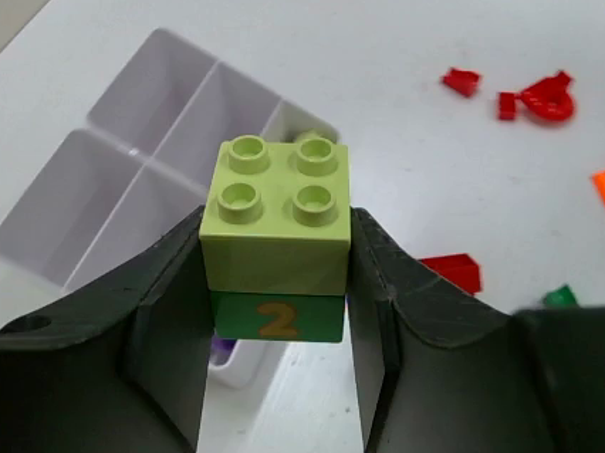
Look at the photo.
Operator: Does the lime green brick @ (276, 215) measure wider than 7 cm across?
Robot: no
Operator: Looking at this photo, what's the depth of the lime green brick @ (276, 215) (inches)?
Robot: 4.7 in or so.
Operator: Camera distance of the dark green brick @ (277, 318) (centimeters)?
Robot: Somewhere near 13.1 cm.
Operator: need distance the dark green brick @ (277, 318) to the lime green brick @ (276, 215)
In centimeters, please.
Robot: Close to 2.8 cm.
